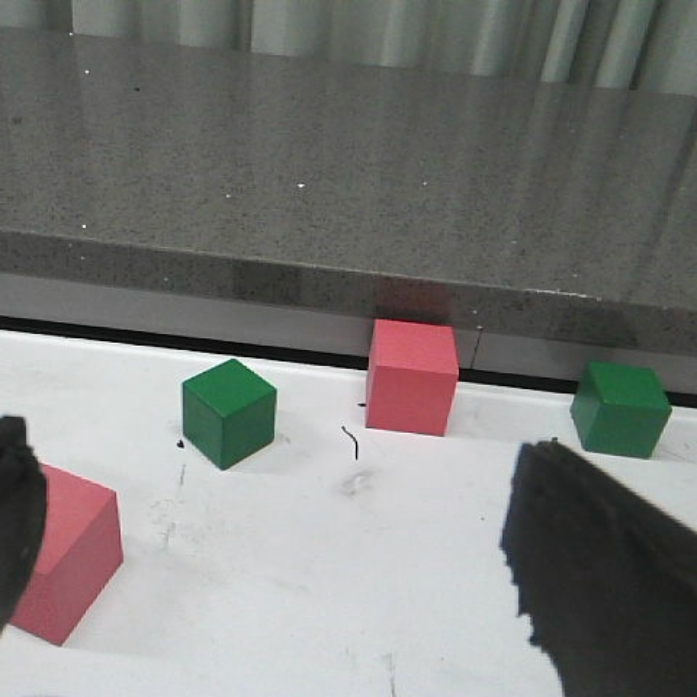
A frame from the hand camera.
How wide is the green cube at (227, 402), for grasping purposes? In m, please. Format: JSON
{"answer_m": 0.073}

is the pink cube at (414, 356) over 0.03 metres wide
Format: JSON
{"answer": true}

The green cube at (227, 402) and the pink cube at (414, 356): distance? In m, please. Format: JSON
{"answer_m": 0.141}

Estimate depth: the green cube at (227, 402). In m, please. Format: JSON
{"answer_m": 0.479}

